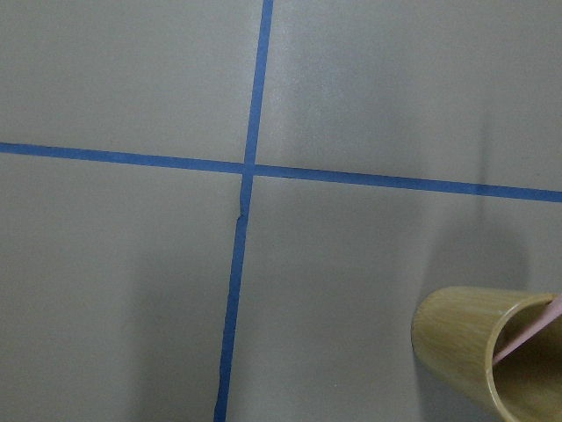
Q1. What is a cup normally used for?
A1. Holding drinks

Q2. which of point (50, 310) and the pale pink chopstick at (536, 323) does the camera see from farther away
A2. point (50, 310)

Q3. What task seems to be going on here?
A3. It may involve putting a stick into a container or taking it out, but the photo doesn't make that certain.

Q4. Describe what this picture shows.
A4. A tan cup-like container with a pale pink stick in it is at the lower right, above a pale grey surface crossed by blue lines.

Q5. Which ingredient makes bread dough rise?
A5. Yeast

